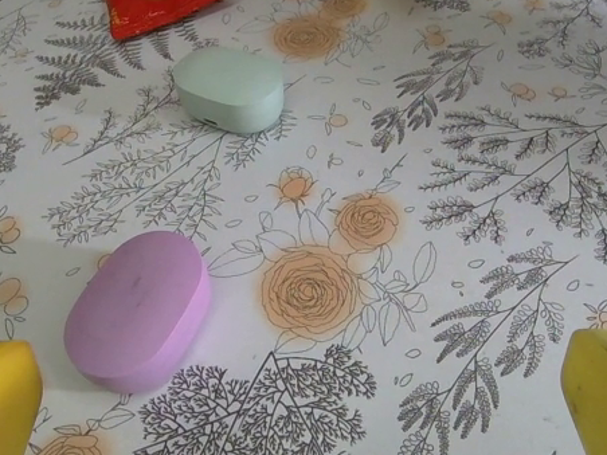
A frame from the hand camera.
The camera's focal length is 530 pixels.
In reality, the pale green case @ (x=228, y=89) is 2.1 inches wide.
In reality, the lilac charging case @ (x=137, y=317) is 1.7 inches wide.
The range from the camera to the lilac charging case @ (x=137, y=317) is 7.1 inches.
